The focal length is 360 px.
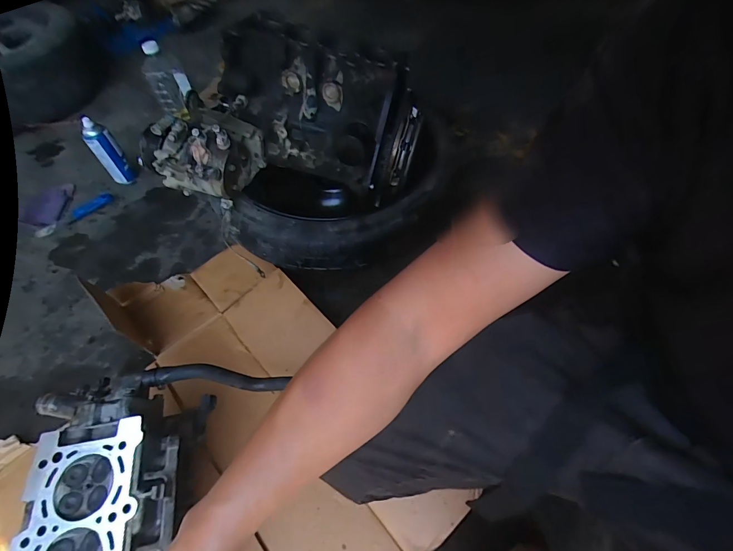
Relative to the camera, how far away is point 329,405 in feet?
0.885

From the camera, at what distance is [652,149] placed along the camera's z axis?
0.185 meters

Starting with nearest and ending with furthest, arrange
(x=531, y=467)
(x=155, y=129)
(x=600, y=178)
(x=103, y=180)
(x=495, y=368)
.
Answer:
(x=600, y=178) < (x=531, y=467) < (x=495, y=368) < (x=155, y=129) < (x=103, y=180)

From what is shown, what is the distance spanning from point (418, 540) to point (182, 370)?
0.453 metres

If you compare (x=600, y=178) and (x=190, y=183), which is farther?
(x=190, y=183)

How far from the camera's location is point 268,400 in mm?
609

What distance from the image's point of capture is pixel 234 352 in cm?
74.2

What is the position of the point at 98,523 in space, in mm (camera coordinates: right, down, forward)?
(-323, 299, 435)

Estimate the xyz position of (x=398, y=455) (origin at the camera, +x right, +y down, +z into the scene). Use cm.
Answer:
(3.7, 20.6, 41.2)

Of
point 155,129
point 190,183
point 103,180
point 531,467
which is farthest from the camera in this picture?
point 103,180

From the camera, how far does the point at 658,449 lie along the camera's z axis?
30.3cm

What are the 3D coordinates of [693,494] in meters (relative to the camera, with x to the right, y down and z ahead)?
(0.253, 0.169, 0.279)

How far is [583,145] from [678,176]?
1.92 inches

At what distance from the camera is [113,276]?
883 millimetres

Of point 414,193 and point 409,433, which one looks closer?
point 409,433

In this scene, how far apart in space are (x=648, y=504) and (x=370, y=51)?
0.800 metres

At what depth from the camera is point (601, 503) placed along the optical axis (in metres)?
0.302

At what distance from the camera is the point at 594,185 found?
0.206 m

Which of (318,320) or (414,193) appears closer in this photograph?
(318,320)

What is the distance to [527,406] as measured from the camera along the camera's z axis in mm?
363

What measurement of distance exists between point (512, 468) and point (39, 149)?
1.548 meters

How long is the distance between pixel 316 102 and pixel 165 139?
0.313 meters

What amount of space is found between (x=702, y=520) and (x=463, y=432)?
18.6cm
